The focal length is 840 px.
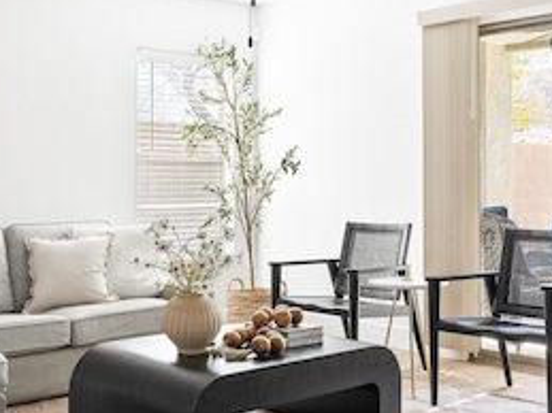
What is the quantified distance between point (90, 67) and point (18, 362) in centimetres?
220

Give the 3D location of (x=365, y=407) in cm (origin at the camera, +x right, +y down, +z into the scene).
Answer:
(39, 88, 371)

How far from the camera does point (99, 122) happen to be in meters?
5.61

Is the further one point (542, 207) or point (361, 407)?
point (542, 207)

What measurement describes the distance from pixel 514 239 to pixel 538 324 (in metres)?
0.46

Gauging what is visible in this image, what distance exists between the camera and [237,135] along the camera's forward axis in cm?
623

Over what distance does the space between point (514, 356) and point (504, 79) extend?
1713 millimetres

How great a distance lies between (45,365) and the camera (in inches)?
170

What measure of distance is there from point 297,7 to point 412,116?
136 cm

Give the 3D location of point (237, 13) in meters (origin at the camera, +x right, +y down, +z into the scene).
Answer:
(-0.30, -1.51, 6.50)

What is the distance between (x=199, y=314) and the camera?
3273 mm

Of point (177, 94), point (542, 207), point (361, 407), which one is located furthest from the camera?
point (177, 94)

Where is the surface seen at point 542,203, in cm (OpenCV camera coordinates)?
(159, -2, 514)

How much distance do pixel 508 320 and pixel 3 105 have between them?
3.21m

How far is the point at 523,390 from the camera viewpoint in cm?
461

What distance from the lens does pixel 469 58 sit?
209 inches

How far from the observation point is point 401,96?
5738 millimetres

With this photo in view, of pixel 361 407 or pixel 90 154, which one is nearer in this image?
pixel 361 407

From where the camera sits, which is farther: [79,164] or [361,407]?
[79,164]

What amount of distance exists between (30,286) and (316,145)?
245 centimetres

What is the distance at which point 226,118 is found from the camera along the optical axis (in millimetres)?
6387

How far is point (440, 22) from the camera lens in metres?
5.39

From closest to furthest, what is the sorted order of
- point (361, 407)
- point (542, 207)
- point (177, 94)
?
1. point (361, 407)
2. point (542, 207)
3. point (177, 94)
